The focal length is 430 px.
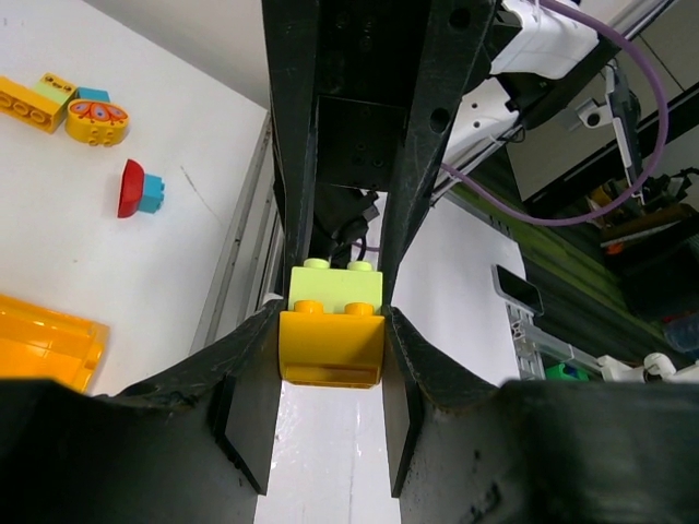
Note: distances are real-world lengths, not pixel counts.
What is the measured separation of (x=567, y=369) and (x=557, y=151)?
2988mm

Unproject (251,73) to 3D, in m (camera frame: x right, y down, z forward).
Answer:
(-0.168, -0.330, 0.732)

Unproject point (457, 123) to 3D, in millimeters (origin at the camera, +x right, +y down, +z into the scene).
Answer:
(122, -162, 487)

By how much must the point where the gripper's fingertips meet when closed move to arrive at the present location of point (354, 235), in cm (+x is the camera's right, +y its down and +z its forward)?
(1.2, -5.4, 37.2)

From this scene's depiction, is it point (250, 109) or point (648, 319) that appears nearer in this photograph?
point (250, 109)

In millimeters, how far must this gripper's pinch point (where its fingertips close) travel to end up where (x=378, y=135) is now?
90

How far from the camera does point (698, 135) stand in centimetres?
337.2

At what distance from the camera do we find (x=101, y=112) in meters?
0.494

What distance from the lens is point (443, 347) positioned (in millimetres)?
699

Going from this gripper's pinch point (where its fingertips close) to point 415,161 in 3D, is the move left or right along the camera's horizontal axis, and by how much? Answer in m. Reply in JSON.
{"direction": "right", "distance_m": 0.031}

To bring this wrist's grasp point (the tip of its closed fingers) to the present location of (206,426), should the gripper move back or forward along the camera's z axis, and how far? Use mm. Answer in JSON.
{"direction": "back", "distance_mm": 79}

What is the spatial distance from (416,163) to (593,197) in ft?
14.734

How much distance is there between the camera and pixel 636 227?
12.526ft

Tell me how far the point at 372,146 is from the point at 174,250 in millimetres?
372

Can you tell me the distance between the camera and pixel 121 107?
0.555 m

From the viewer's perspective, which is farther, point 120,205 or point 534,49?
point 120,205

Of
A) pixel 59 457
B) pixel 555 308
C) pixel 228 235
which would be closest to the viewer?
pixel 59 457

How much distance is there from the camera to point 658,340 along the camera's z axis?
370.9 cm

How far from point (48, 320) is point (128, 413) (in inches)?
15.14

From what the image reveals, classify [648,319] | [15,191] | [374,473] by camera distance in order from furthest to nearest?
[648,319] → [374,473] → [15,191]

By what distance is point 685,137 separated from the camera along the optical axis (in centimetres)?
339.1

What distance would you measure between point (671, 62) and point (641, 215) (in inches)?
61.52

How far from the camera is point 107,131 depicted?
1.621 ft

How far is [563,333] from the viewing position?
2733 millimetres

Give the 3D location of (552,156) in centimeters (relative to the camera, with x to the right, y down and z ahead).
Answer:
(161.8, -87.4, 340.6)

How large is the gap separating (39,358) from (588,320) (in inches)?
131.74
